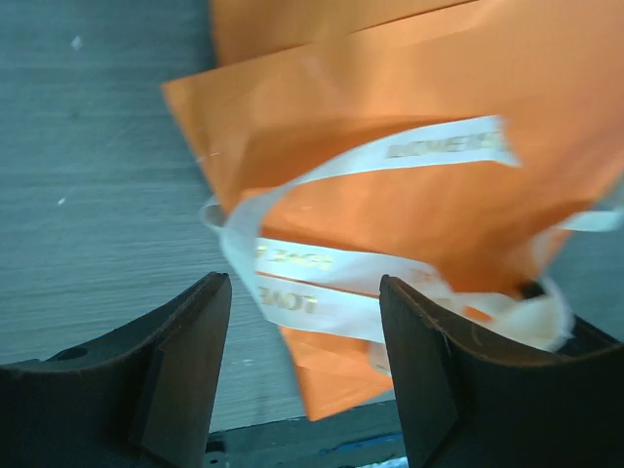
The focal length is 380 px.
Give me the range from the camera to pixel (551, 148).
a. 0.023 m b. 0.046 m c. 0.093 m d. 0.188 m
d
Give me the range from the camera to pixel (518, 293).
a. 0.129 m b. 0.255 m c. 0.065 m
b
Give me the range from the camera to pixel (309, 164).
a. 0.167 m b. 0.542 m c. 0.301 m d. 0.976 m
a
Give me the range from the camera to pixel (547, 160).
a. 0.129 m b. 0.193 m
b
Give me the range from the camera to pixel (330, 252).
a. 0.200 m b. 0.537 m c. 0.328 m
a
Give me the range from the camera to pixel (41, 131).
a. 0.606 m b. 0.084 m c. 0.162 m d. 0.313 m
c
